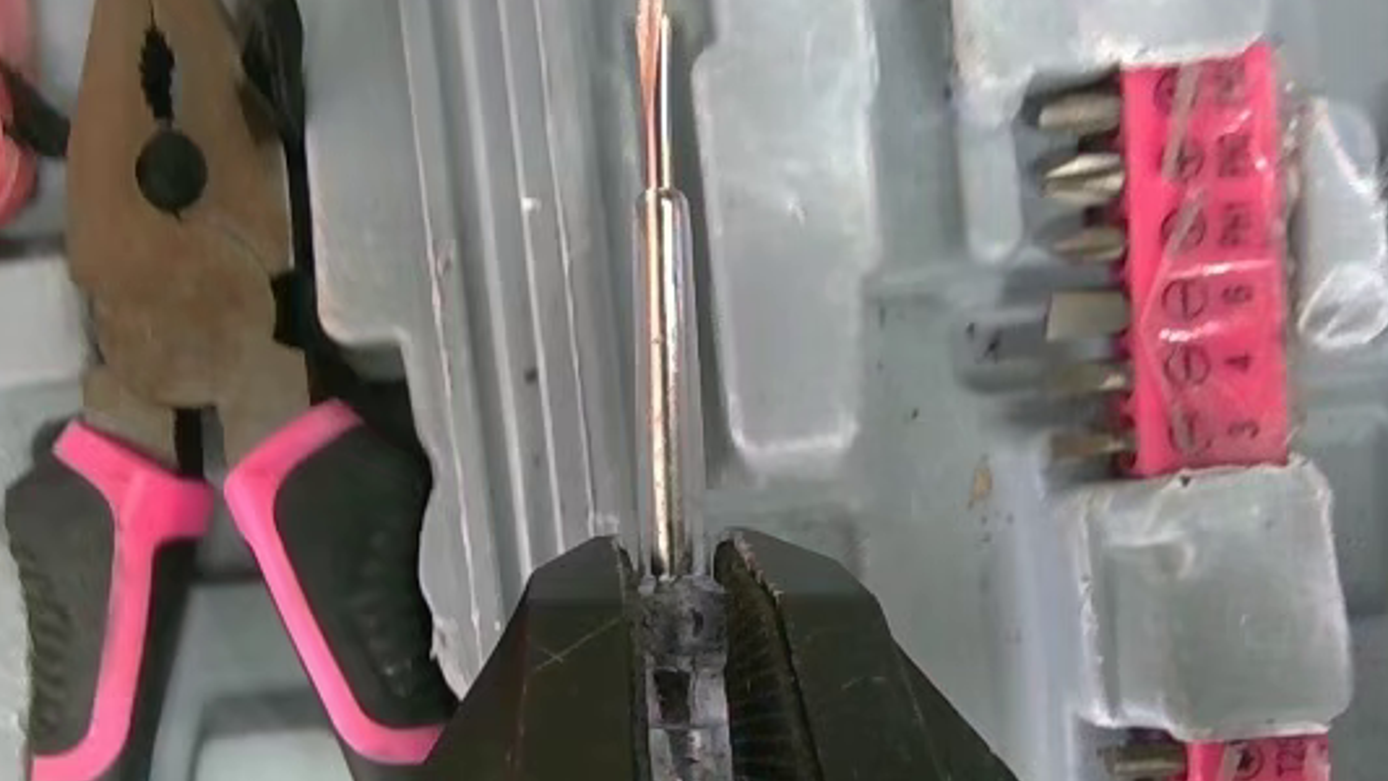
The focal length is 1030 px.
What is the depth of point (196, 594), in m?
0.13
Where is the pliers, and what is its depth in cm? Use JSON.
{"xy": [180, 139], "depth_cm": 12.0}
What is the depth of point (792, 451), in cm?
12.4
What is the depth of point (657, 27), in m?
0.12
